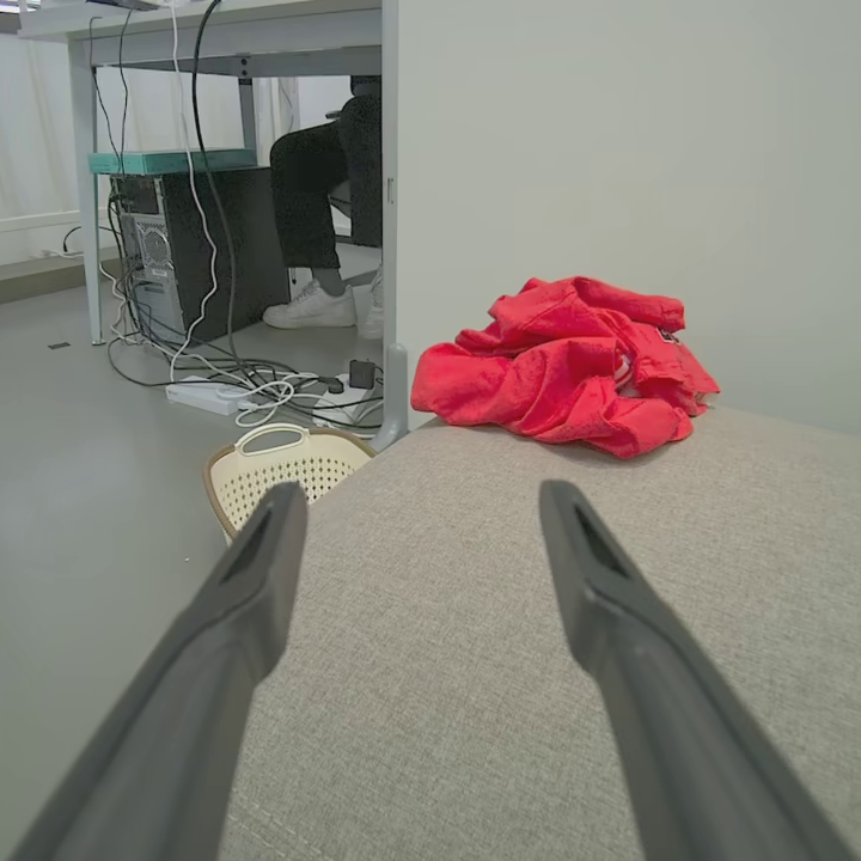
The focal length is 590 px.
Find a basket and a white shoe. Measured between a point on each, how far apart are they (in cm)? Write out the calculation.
Basket: at (312, 462), depth: about 93.9 cm
White shoe: at (312, 312), depth: about 188.0 cm
Gap across the image: about 44.8 cm
Depth gap = 188.0 - 93.9 = 94.1 cm
Straight-line distance = sqrt(gap across the image^2 + depth gap^2) = sqrt(44.8^2 + 94.1^2) = 104.2 cm
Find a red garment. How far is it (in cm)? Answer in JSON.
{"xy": [578, 372], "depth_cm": 43.6}
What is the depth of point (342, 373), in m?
1.56
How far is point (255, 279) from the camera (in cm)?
183.3
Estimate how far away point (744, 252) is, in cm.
70.6
